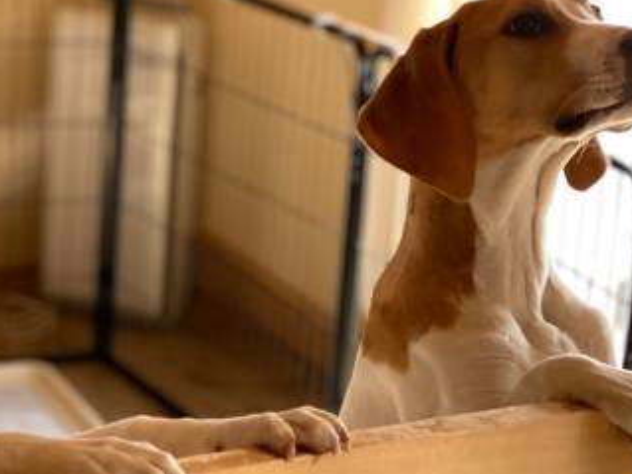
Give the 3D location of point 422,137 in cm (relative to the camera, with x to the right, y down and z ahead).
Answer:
(9, -9, 168)

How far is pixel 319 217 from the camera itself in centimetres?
415

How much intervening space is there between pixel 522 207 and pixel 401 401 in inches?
8.1

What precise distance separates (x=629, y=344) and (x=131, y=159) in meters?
2.05

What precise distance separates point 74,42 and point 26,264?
2.07 ft

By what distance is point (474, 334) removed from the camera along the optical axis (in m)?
1.71

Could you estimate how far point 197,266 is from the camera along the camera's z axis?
4630 millimetres

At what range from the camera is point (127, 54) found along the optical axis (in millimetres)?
4146

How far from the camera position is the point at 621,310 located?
294cm

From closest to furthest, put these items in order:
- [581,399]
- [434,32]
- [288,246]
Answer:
[581,399] → [434,32] → [288,246]

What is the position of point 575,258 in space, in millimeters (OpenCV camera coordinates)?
(433, 36, 3244)

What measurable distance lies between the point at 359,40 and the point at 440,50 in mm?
1663

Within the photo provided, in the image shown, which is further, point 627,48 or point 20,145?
point 20,145

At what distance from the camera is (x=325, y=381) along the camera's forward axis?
3.90 meters

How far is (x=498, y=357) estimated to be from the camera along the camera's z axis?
5.56 feet

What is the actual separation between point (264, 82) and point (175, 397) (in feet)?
2.58

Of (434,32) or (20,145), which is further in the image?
(20,145)

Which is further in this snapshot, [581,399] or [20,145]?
[20,145]

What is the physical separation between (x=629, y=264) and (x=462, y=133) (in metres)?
1.48

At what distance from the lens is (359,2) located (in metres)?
4.04

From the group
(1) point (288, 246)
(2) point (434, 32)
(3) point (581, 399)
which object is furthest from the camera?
(1) point (288, 246)

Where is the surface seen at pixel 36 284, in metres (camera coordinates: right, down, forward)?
(-0.67, 0.12, 4.60)

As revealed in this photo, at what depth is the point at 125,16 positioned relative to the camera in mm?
3977
